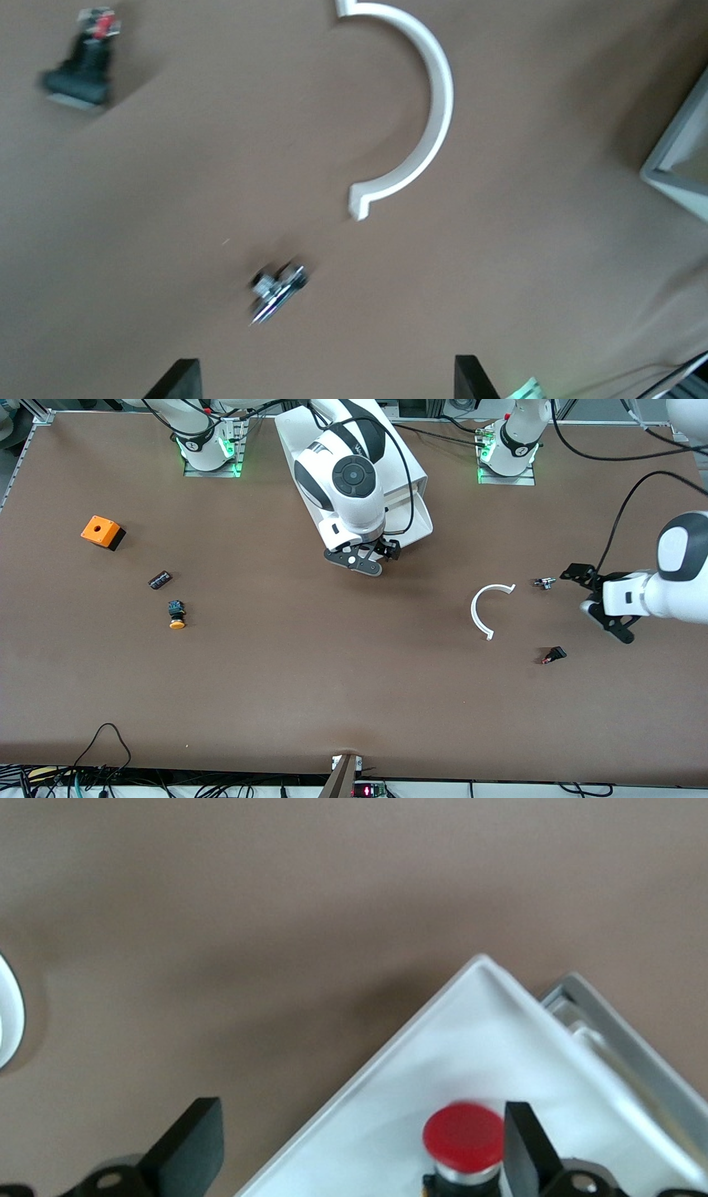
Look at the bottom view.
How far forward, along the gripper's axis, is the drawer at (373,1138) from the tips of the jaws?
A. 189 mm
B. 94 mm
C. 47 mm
B.
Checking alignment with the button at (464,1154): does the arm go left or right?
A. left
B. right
B.
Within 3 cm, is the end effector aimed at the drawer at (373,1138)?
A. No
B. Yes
A.
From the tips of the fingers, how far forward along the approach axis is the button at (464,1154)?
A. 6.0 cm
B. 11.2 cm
A.
